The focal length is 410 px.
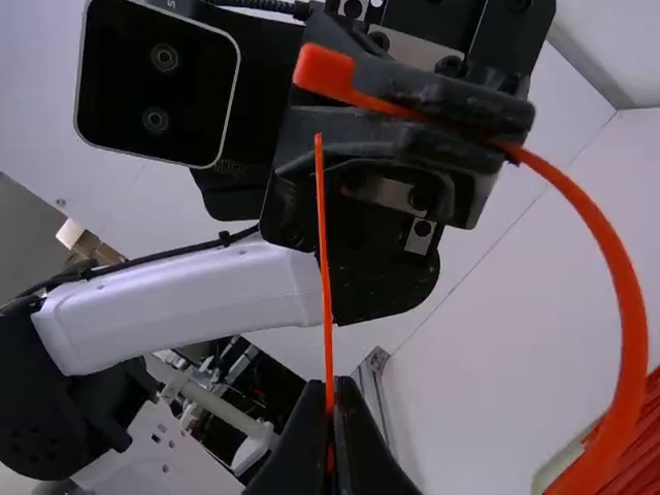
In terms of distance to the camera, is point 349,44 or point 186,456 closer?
point 349,44

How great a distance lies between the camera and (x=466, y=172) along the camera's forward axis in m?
0.062

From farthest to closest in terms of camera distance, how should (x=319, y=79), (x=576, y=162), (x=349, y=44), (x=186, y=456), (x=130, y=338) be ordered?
(x=576, y=162) > (x=186, y=456) > (x=130, y=338) > (x=349, y=44) > (x=319, y=79)

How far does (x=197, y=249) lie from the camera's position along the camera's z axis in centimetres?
25.5

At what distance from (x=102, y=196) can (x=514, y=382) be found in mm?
747

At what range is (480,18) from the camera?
0.121 meters

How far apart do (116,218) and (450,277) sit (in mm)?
645

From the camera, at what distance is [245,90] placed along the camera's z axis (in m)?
0.141

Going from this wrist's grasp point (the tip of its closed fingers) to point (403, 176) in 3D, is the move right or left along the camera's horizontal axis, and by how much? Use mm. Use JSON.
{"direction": "right", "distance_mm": 19}

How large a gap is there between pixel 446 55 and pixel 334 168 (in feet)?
0.154

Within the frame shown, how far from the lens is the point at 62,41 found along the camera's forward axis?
0.672 meters

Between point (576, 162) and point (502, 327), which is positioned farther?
point (576, 162)

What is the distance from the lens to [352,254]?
0.510 ft

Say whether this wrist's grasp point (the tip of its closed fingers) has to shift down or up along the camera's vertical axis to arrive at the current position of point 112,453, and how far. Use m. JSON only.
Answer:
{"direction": "down", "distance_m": 0.105}

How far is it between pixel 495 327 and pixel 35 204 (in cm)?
363.9

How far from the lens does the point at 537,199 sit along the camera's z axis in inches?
29.12

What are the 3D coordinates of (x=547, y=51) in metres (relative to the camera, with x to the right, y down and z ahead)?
(0.366, -0.342, 0.679)

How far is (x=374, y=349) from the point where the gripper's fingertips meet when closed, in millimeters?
754

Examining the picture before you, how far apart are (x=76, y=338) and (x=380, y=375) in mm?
640

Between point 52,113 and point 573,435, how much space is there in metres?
0.904

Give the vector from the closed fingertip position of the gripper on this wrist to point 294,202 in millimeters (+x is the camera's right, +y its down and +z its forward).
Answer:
(-13, -51, 38)

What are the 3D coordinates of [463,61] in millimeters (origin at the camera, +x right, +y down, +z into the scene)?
(37, -54, 114)

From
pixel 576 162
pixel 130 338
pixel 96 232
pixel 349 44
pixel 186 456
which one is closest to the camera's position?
pixel 349 44

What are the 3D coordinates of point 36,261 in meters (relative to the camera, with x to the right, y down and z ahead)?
(-2.462, 0.077, 3.343)

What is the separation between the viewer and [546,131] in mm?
713

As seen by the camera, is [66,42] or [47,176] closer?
[66,42]

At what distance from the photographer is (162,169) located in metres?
0.730
